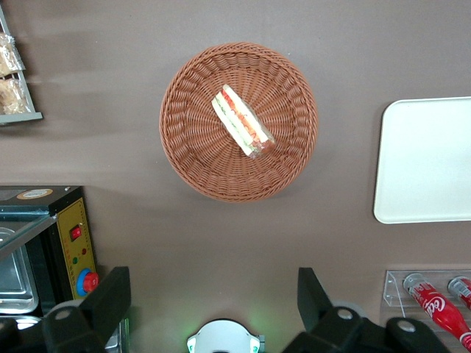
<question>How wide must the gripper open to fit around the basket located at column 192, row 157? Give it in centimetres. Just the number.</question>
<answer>29.0</answer>
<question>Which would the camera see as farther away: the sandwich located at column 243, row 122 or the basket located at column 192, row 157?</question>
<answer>basket</answer>
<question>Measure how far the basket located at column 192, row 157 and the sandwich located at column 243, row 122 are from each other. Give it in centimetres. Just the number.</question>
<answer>15.9</answer>
